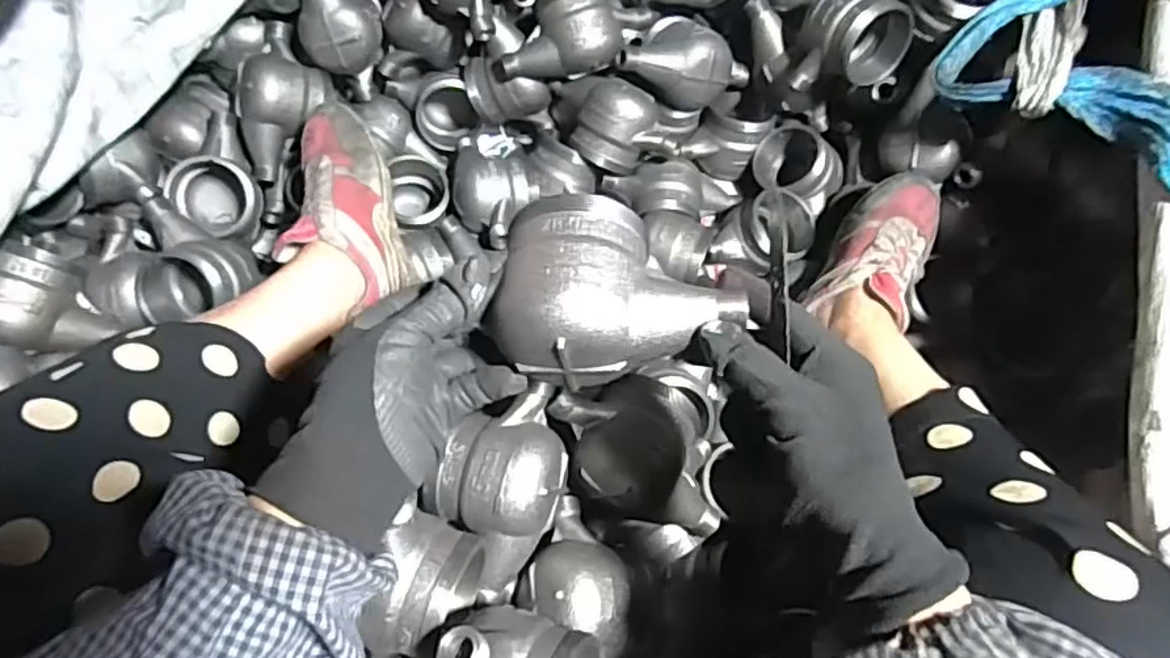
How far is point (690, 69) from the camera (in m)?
0.752
